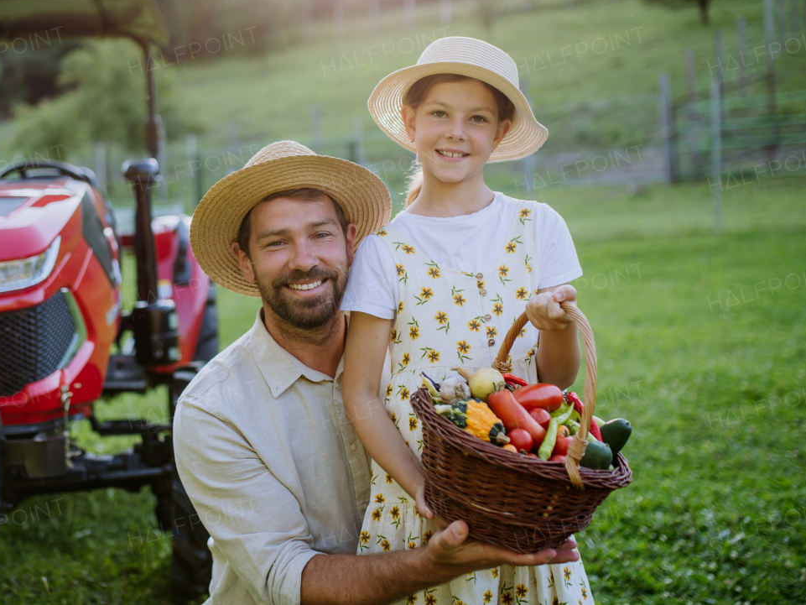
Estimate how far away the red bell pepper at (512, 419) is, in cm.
147.5
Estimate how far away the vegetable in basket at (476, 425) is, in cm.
144.1
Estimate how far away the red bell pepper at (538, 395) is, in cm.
152.2
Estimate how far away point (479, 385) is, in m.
1.538
